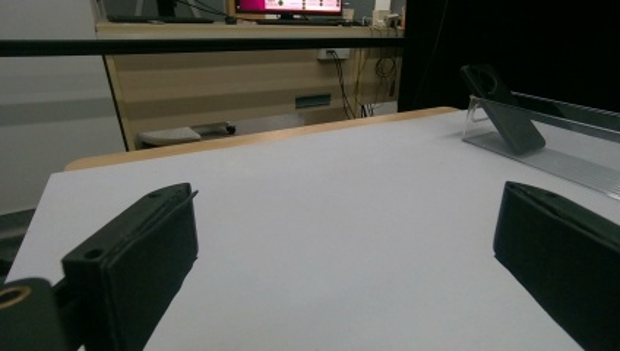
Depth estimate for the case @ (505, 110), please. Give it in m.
Estimated at 0.447 m.

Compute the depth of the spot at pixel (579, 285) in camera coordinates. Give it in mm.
70 mm, roughly.

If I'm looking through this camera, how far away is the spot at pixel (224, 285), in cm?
About 23.1 cm from the camera.

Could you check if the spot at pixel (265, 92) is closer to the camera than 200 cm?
Yes

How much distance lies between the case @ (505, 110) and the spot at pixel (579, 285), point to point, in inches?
Close to 17.7 in.

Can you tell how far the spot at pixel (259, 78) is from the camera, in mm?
I'd say 1517 mm.

